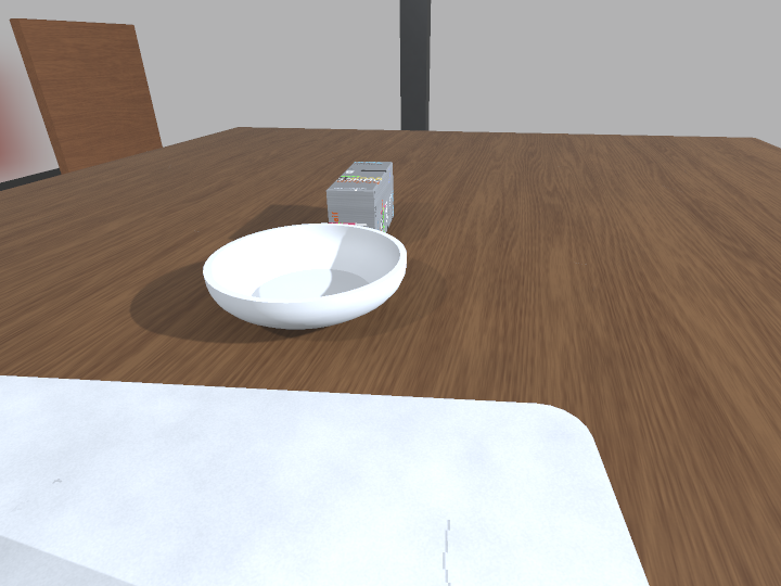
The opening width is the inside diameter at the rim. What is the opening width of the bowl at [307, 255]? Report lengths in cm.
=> approx. 9.8 cm
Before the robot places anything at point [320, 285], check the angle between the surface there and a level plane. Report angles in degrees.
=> approx. 0°
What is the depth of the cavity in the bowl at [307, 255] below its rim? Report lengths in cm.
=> approx. 2.3 cm
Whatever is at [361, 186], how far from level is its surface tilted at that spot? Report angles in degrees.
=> approx. 2°
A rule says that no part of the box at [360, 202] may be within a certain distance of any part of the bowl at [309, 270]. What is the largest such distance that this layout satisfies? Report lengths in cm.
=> approx. 1.8 cm
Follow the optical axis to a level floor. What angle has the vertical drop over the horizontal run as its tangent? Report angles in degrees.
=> approx. 27°
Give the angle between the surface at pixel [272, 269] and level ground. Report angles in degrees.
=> approx. 32°
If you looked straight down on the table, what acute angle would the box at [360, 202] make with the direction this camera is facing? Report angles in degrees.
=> approx. 9°
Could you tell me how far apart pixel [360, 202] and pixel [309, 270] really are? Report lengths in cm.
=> approx. 5.7 cm
